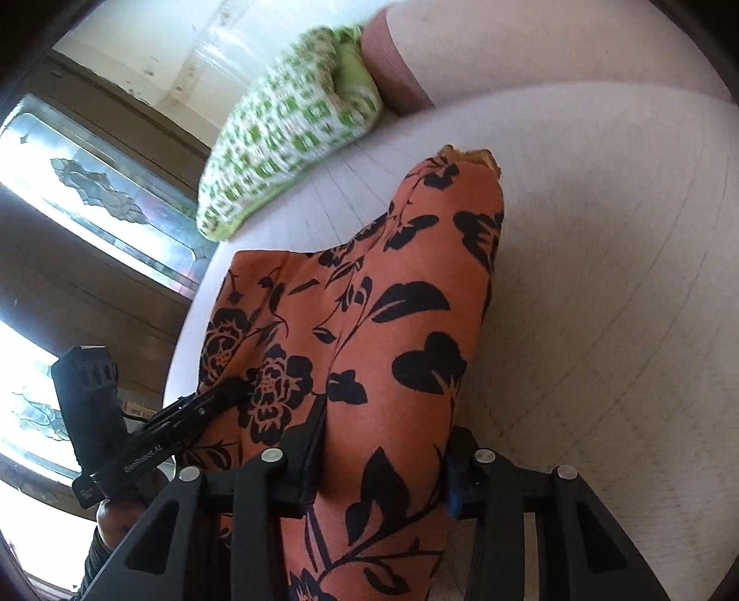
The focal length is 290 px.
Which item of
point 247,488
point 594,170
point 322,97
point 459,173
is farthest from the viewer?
point 322,97

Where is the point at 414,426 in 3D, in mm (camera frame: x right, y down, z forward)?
(13, 31, 82)

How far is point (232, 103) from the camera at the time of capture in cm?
75.2

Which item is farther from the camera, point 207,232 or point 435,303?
point 207,232

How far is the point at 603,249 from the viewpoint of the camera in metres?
0.15

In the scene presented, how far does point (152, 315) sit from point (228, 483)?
119.6cm

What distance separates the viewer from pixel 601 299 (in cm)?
13.7

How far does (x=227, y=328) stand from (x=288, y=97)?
41.9 cm

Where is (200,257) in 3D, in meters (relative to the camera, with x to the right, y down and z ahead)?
(-0.759, -0.292, 1.072)

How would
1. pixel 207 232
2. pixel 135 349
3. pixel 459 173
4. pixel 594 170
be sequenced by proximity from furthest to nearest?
pixel 135 349 > pixel 207 232 > pixel 594 170 > pixel 459 173

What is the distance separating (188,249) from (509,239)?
4.127ft

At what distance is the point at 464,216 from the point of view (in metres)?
0.12

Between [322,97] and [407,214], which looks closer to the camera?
[407,214]

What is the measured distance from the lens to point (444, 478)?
0.08 meters

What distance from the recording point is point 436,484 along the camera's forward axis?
79 mm

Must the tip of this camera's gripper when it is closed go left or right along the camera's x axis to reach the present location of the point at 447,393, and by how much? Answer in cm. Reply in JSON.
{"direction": "right", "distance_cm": 2.3}

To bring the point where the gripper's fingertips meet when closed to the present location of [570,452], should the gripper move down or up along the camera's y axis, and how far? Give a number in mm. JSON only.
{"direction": "down", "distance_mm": 32}

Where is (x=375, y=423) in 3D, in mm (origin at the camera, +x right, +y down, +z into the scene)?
(1, 30, 84)

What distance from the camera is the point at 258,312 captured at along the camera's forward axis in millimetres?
241

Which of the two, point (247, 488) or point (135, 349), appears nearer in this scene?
point (247, 488)

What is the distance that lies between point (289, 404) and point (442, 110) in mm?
470

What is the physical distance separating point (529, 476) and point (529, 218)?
199 mm

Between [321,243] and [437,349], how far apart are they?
0.30 metres

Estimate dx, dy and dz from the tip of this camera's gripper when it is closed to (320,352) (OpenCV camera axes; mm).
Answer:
(-35, -18, 51)

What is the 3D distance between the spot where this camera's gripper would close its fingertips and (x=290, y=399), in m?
0.07

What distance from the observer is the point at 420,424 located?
3.25 inches

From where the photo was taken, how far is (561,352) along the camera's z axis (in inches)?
5.51
